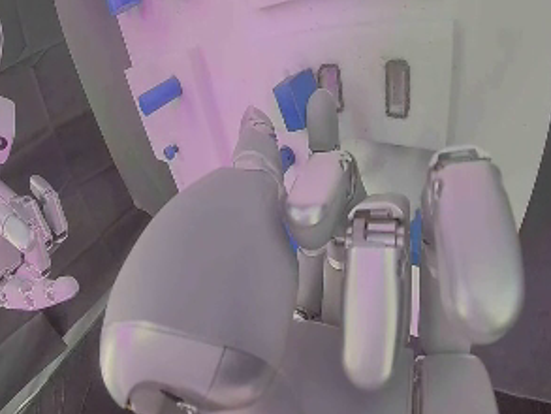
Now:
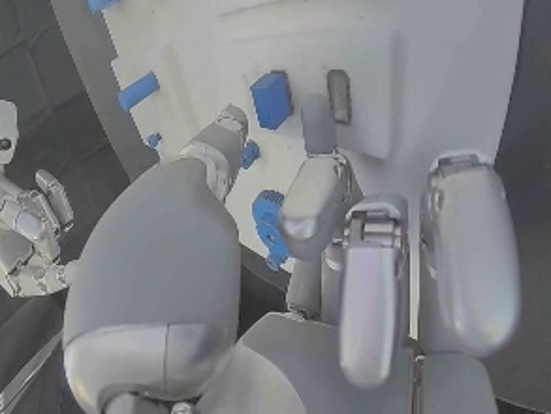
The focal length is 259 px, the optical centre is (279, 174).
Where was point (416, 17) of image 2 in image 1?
[474, 8]
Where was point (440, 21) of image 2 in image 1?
[497, 11]
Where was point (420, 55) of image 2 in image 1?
[477, 45]
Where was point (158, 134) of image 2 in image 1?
[175, 145]
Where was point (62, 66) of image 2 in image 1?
[66, 85]
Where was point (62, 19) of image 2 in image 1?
[71, 32]
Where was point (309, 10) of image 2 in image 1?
[365, 1]
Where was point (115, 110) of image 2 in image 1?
[125, 124]
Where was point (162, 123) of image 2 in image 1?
[182, 132]
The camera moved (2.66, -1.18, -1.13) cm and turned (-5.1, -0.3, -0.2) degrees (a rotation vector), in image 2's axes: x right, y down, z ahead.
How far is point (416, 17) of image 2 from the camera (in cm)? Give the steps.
In image 1: (474, 8)
Lens distortion: too large to triangulate
Depth by eye ≈ 8.4 cm
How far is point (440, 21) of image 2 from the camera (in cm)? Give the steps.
In image 1: (497, 11)
Lens distortion: too large to triangulate
Depth by eye ≈ 7.9 cm
